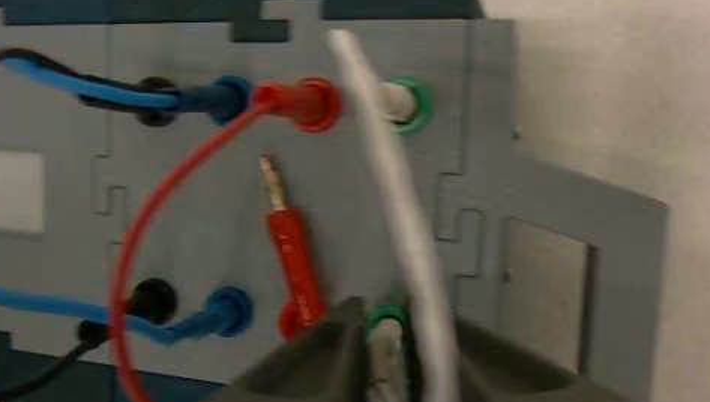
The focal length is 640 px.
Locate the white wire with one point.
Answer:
(403, 192)

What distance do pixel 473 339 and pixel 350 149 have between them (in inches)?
2.70

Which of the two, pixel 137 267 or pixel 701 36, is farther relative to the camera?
pixel 701 36

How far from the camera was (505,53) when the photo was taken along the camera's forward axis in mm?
151

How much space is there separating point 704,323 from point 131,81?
20.5 cm

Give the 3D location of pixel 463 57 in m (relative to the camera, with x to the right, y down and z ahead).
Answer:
(0.026, -0.034, 0.154)

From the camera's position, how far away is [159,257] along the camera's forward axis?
18.1cm

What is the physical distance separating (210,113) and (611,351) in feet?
0.371

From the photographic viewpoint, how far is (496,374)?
95mm

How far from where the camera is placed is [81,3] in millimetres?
180

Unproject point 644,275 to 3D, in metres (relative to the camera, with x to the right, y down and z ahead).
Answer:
(0.067, 0.017, 0.148)

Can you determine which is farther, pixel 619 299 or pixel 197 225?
pixel 197 225

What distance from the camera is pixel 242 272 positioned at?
174 mm

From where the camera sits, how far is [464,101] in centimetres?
15.4

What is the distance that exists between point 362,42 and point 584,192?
6.5 centimetres

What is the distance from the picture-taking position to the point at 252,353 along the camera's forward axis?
6.92 inches

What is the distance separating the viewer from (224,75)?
0.170 meters

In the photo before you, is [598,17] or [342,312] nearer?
[342,312]
